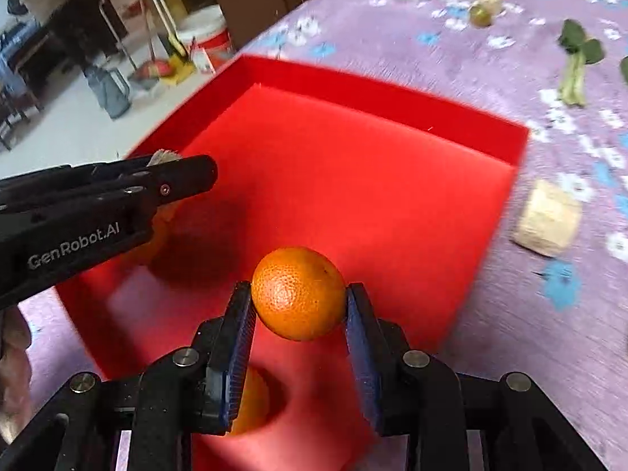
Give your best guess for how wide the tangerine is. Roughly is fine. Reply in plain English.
For the tangerine, the width is 0.03 meters.
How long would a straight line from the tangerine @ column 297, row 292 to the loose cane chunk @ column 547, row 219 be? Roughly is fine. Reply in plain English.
As the crow flies, the tangerine to the loose cane chunk is 0.12 meters.
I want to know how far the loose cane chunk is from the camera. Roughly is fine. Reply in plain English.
The camera sees the loose cane chunk at a depth of 0.13 meters.
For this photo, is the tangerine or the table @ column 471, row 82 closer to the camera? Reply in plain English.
In the comparison between the tangerine and the table, the closer to the camera is the tangerine.
